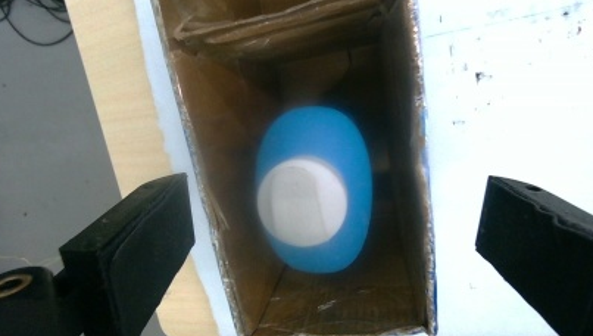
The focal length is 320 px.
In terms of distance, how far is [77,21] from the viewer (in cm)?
34.0

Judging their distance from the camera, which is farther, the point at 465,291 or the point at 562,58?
the point at 465,291

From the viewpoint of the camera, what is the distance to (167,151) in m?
0.345

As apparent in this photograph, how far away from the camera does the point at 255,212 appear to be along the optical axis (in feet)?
0.658

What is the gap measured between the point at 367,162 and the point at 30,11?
1.349 metres

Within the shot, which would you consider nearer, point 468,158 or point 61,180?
point 468,158

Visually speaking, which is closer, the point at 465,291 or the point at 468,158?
the point at 468,158

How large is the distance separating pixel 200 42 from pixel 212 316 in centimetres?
33.7

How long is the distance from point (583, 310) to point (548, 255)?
0.012m

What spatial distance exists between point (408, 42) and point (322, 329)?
14.4 centimetres

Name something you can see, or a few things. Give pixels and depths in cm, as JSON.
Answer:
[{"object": "blue bottle", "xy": [318, 187], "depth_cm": 10.8}, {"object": "box", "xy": [212, 171], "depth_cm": 15.9}]

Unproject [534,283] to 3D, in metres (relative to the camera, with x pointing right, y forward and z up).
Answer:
(0.057, 0.075, -0.028)

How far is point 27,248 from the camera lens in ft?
4.042

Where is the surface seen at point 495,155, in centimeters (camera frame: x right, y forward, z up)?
(17.5, 27.7, 1.1)

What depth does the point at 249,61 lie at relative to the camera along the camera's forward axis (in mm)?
220

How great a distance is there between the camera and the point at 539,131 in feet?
0.876

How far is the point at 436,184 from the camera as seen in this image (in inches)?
11.47

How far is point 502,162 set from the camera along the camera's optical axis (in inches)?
10.92
